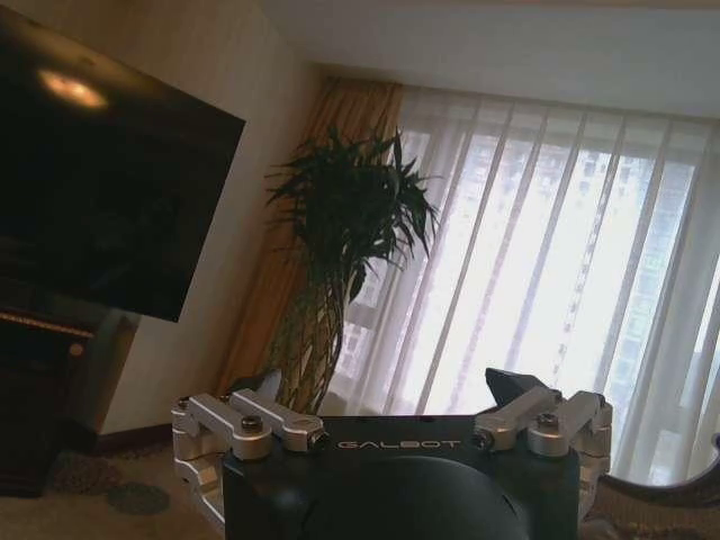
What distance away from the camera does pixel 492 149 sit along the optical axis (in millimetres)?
2434

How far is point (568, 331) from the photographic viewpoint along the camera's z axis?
2137 millimetres

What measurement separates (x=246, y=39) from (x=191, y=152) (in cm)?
69.7

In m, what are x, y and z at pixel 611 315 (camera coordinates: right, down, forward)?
(1.184, 0.197, 2.085)

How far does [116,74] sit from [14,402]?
124.3 cm

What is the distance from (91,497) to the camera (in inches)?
65.65

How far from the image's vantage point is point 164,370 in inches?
86.47

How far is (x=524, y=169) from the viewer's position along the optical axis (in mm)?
2348

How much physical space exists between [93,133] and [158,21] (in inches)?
38.61

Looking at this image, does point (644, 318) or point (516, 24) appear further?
point (644, 318)

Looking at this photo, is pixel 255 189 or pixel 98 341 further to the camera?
pixel 255 189

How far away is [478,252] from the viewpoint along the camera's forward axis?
2351 millimetres

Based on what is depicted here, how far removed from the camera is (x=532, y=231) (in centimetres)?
227.7

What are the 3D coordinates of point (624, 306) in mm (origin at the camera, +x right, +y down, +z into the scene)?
(1241, 154, 2072)

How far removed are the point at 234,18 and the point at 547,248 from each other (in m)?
1.895

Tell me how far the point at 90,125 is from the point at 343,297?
1.168 meters

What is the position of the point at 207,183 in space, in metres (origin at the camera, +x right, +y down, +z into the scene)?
(-0.650, -0.380, 1.862)

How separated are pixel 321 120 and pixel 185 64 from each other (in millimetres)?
804

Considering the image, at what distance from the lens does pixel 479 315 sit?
229.0 centimetres

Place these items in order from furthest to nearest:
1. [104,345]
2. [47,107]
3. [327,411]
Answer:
[327,411]
[104,345]
[47,107]

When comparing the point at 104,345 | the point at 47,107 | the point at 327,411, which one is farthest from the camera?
the point at 327,411

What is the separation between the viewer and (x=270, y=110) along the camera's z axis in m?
2.374
